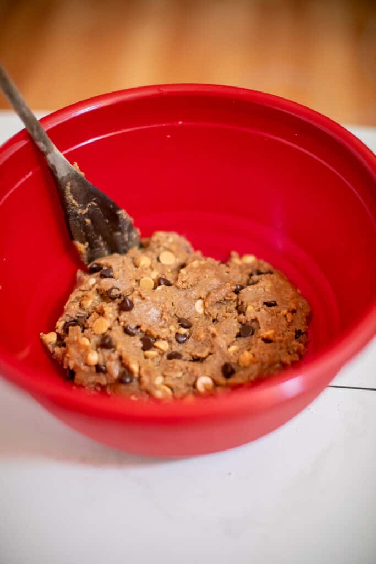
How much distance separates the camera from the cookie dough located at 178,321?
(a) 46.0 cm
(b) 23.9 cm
(a)
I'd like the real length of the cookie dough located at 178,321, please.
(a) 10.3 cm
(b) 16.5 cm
(b)
